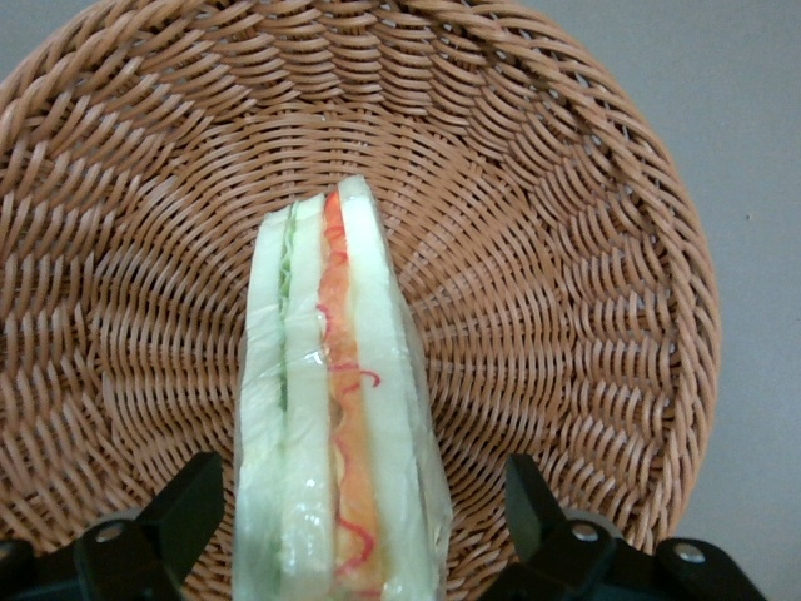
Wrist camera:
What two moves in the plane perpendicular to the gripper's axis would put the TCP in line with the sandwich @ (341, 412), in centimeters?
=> Needs 0.5 cm left and 3.0 cm up to point at the sandwich @ (341, 412).
